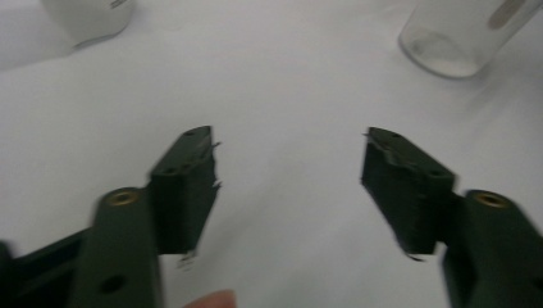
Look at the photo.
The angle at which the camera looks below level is 54 deg.
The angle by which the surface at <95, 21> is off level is 89 deg.
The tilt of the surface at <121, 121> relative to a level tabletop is 0 deg.
